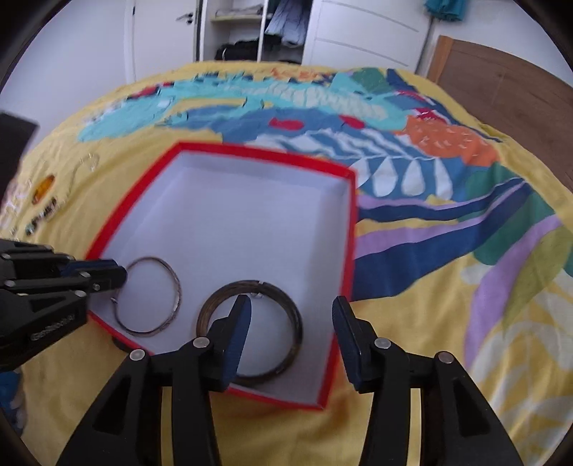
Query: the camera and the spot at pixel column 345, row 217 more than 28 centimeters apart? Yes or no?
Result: no
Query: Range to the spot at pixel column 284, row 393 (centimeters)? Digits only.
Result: 12.1
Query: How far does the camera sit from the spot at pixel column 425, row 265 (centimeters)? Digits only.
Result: 18.5
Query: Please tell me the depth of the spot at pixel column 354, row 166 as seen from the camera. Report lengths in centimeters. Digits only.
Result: 27.7
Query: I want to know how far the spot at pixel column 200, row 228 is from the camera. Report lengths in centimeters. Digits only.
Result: 19.4
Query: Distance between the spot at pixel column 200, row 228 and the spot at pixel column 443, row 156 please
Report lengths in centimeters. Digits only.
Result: 40.3
